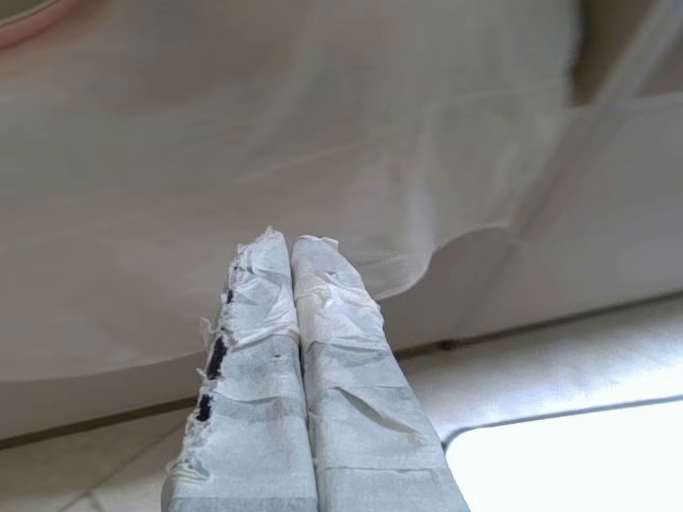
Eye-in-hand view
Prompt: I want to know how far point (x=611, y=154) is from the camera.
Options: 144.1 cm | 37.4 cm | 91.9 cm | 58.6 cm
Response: 58.6 cm

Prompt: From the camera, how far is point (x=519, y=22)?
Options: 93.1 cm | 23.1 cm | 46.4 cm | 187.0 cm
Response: 46.4 cm

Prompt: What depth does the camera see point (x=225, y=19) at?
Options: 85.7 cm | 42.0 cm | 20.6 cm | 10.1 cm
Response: 42.0 cm

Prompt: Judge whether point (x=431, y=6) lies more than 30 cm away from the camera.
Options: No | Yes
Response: Yes

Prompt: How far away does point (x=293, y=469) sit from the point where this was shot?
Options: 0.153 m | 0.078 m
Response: 0.078 m

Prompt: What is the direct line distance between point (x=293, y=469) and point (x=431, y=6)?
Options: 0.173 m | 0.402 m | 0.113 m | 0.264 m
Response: 0.402 m

